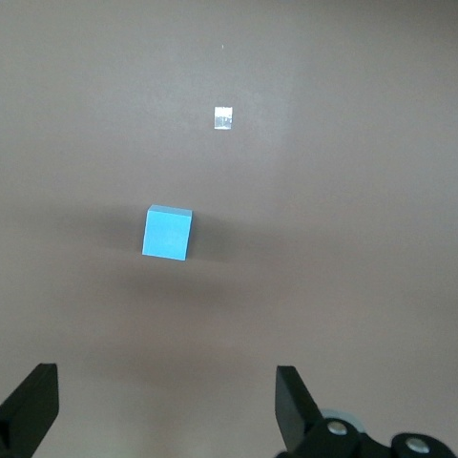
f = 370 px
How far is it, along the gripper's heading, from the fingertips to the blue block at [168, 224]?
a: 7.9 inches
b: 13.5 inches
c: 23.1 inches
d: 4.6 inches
b
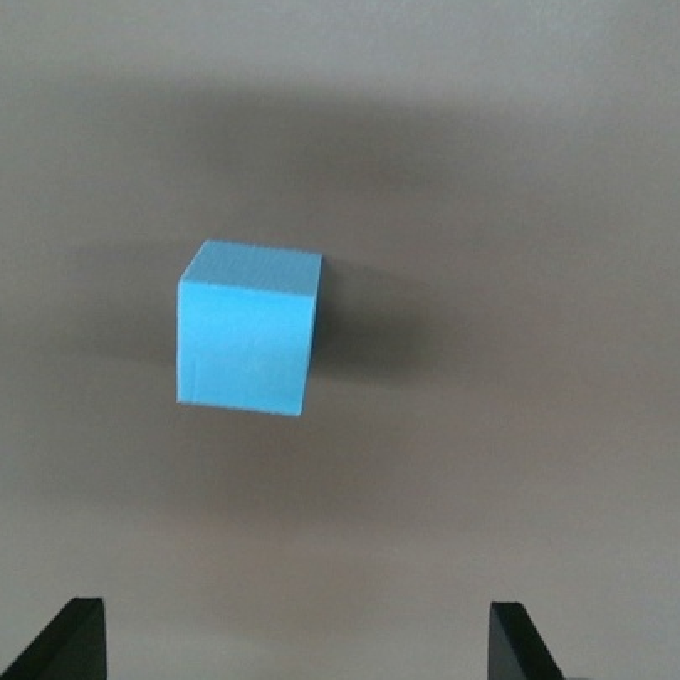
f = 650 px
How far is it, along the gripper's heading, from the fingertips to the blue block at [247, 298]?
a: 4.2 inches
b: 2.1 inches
a
